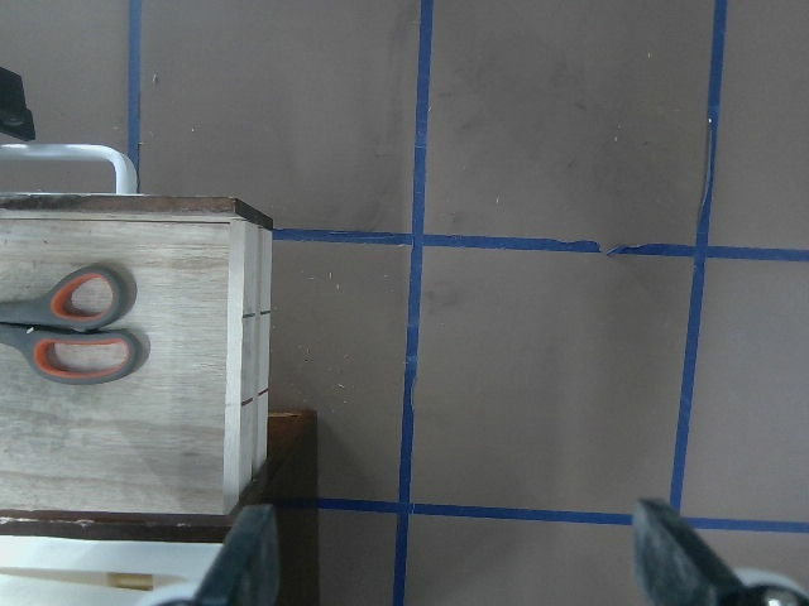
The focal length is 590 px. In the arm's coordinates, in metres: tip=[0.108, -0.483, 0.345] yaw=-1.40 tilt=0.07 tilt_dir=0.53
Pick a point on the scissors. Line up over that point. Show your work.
Scissors: at (38, 325)
Spot straight below the gripper: (434, 355)
Offset right in the image: about -0.262 m
Offset up in the image: about 0.040 m
Image right, in the arm's axes = (cos(yaw), sin(yaw)) = (cos(-1.40), sin(-1.40)) = (0.170, -0.985)
Image up, in the arm's axes = (-sin(yaw), cos(yaw)) = (0.985, 0.170)
Move = offset right * image right + offset up * image up = -0.262 * (0.170, -0.985) + 0.040 * (0.985, 0.170) = (-0.005, 0.265) m
Target = tip + move = (0.108, -0.483) + (-0.005, 0.265) = (0.103, -0.218) m
Length of the move = sqrt((-0.005)^2 + 0.265^2) = 0.265 m
Already lined up (within 0.02 m)? 0.265 >= 0.02, so no
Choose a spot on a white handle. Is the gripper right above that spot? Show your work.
White handle: at (130, 173)
Spot straight below the gripper: (434, 355)
Offset right in the image: about -0.186 m
Offset up in the image: about 0.134 m
Image right, in the arm's axes = (cos(yaw), sin(yaw)) = (cos(-1.40), sin(-1.40)) = (0.170, -0.985)
Image up, in the arm's axes = (-sin(yaw), cos(yaw)) = (0.985, 0.170)
Move = offset right * image right + offset up * image up = -0.186 * (0.170, -0.985) + 0.134 * (0.985, 0.170) = (0.100, 0.206) m
Target = tip + move = (0.108, -0.483) + (0.100, 0.206) = (0.208, -0.277) m
Length of the move = sqrt(0.100^2 + 0.206^2) = 0.229 m
Lined up (within 0.02 m)? 0.229 >= 0.02, so no
